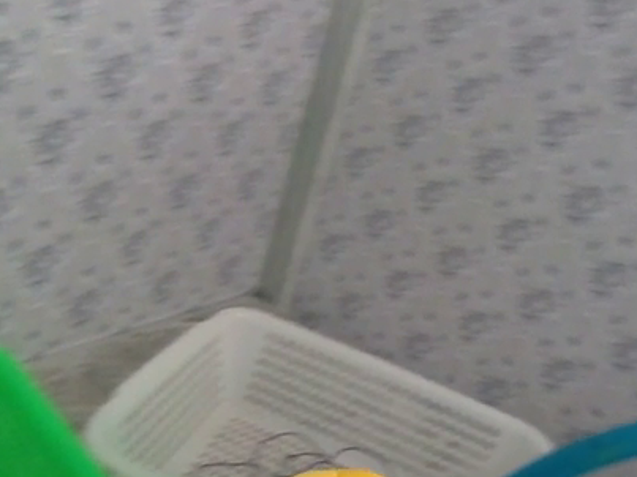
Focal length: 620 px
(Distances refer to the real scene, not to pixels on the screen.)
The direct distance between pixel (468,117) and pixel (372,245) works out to 0.21 metres.
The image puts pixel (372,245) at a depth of 0.85 metres.
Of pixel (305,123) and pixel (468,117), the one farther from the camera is pixel (305,123).
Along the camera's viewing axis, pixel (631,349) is 0.67 metres out.
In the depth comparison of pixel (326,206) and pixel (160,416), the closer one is pixel (160,416).
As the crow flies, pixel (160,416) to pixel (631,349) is 0.50 metres.
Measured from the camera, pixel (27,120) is 0.55 metres away.
